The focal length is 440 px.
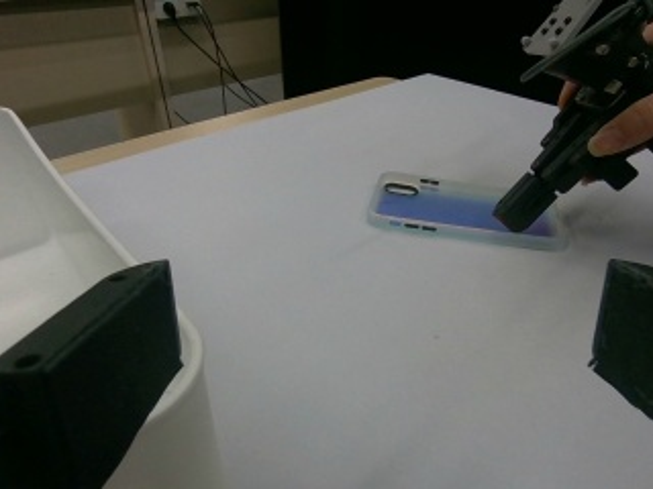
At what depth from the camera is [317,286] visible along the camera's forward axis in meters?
0.29

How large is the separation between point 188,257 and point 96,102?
150.2 centimetres

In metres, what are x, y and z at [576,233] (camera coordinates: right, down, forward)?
(0.197, -0.009, 0.338)

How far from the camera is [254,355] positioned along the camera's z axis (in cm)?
23.8

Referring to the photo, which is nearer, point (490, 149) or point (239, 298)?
point (239, 298)

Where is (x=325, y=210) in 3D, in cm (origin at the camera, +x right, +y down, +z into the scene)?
(0.0, -2.8, 36.4)

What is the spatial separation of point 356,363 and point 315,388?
0.086 feet

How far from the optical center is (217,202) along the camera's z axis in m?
0.38

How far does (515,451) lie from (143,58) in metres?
1.72

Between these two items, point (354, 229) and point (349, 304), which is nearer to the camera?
point (349, 304)

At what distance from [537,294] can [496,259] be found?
0.04 meters

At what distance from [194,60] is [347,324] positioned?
166.8 cm

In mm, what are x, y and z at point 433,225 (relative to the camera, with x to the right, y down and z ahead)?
(84, -15, 341)

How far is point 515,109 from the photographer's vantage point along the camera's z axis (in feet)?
1.84

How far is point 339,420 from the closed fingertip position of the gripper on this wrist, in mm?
118

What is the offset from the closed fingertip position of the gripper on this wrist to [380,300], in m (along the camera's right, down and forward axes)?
(0.018, 0.027, 0.160)

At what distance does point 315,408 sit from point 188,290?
119 millimetres

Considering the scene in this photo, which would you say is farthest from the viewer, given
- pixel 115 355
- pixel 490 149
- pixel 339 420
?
pixel 490 149

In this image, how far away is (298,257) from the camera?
31.1 centimetres

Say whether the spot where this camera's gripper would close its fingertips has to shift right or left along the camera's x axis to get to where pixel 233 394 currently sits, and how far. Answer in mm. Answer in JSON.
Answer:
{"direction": "left", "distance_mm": 60}

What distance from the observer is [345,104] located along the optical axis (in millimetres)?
589

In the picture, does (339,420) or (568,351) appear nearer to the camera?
(339,420)

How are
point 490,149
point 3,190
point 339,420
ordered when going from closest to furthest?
point 339,420 → point 3,190 → point 490,149

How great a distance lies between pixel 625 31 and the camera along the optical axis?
0.795 ft

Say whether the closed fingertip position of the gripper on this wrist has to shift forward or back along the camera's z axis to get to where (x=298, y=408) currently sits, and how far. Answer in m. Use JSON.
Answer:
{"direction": "forward", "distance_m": 0.096}

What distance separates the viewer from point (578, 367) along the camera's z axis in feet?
0.75

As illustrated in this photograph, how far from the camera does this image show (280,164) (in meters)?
0.44
